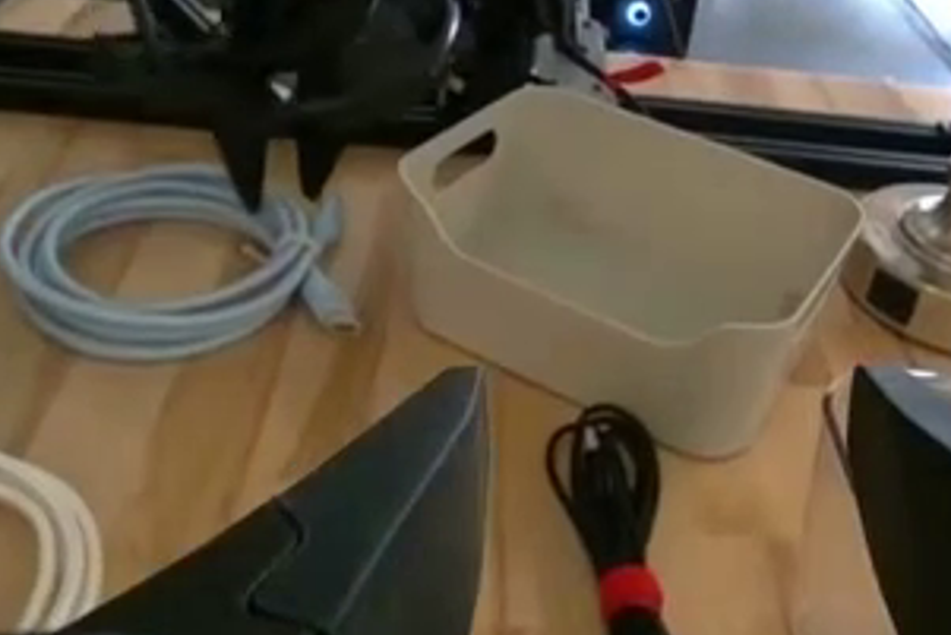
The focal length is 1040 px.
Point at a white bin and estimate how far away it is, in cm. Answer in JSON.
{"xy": [623, 251], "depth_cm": 56.1}
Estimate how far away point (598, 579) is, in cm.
38.1
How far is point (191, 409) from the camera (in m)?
0.434
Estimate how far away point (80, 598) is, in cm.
34.2
